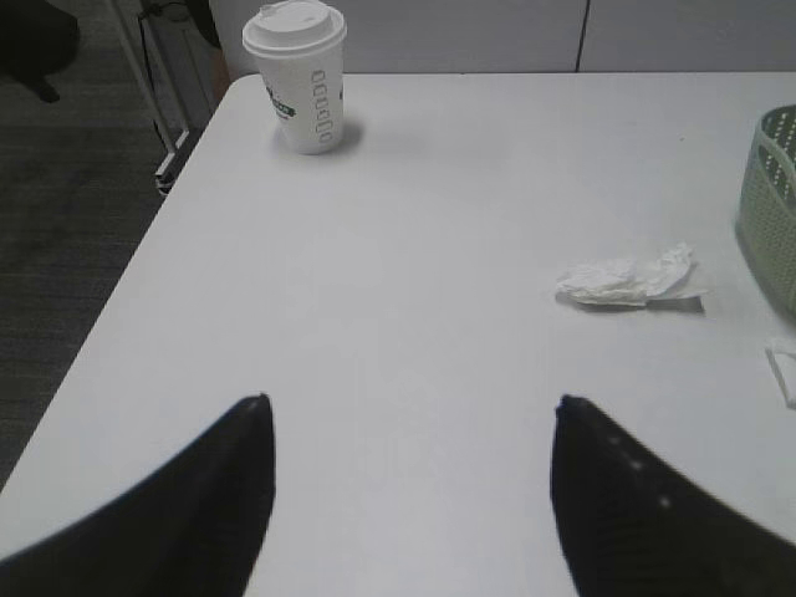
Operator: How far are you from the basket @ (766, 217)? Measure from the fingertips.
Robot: It's 40.2cm.
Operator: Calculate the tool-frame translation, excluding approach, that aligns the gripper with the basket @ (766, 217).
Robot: It's 24.8cm to the right and 3.5cm down.
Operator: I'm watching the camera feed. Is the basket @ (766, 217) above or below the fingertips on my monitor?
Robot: The basket @ (766, 217) appears above the fingertips in the picture.
